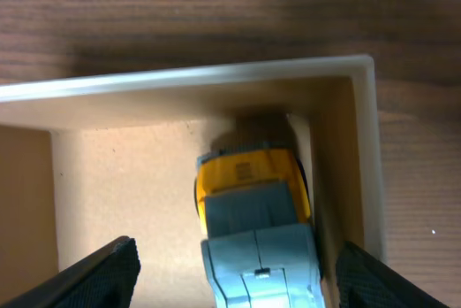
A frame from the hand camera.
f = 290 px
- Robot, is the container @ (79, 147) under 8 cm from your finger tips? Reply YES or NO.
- NO.
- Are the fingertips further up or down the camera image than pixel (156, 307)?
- Up.
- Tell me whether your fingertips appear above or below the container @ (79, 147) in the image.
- Below.
